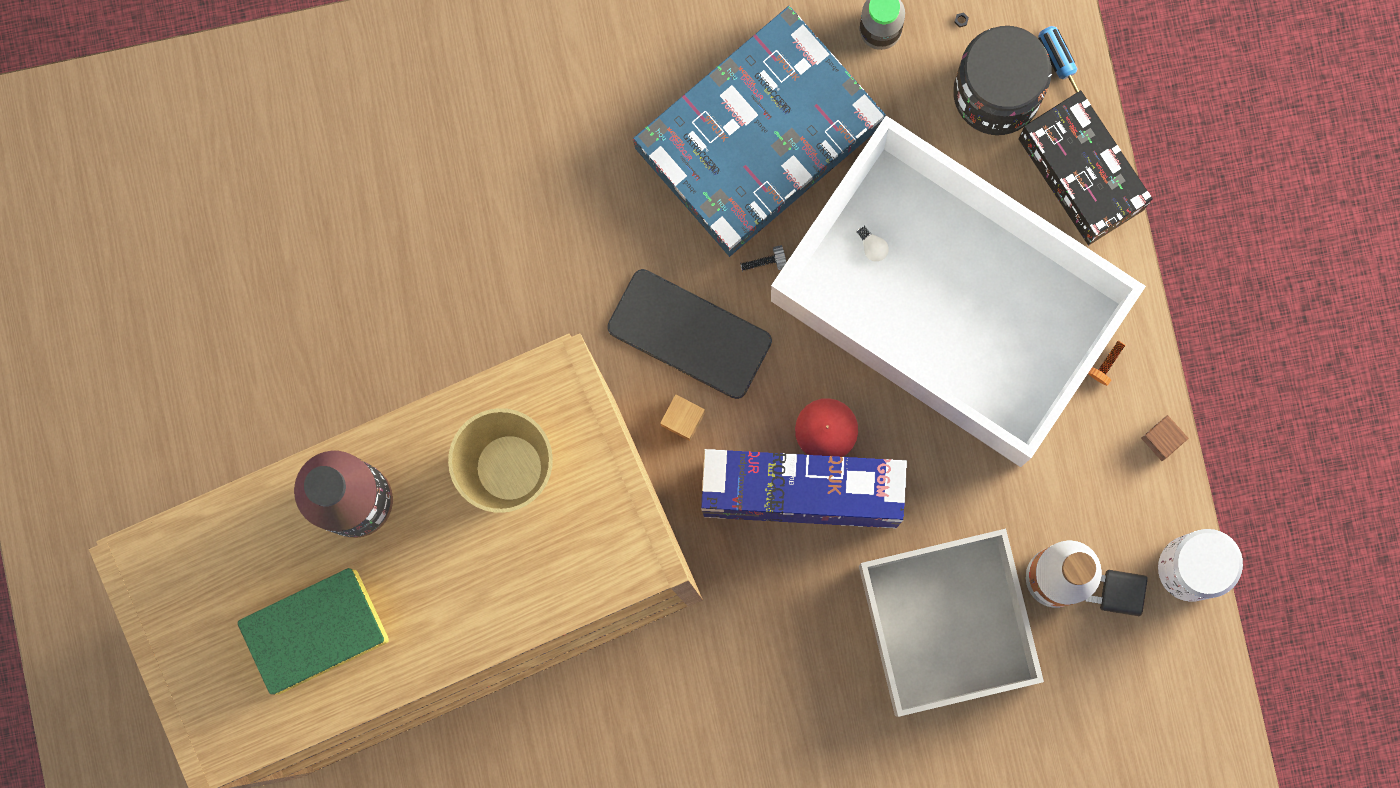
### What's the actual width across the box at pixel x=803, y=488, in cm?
6

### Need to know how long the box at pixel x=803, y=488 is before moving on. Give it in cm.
19

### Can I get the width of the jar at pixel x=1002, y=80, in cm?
9

